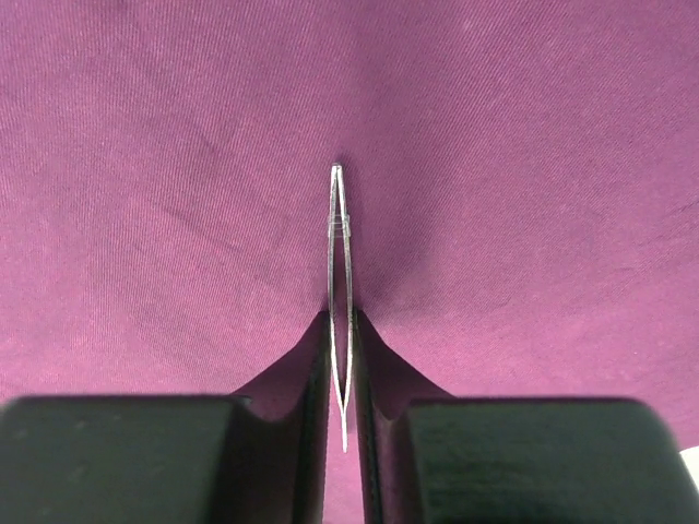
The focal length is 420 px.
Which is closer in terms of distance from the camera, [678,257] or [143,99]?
[143,99]

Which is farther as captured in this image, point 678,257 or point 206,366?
point 206,366

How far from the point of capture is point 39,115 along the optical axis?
0.105m

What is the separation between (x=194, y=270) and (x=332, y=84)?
7.3cm

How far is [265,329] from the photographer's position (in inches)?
5.95

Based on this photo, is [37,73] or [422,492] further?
[37,73]

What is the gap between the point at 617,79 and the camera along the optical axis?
97 millimetres

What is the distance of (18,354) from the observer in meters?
0.162

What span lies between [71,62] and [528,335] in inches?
6.23

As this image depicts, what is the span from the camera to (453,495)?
0.030 metres

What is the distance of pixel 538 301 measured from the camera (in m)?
0.141

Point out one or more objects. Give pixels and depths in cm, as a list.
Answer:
- spread purple cloth (165,164): 11.2 cm

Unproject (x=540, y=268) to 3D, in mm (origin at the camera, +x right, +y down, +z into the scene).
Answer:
(61, 2, 132)

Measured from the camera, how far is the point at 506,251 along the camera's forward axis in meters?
0.129

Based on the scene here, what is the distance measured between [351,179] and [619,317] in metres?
0.107

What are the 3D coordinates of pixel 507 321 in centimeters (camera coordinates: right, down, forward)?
(5.7, 2.1, 14.7)

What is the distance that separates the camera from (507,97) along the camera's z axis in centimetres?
10.0

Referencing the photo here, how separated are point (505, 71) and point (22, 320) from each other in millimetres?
175
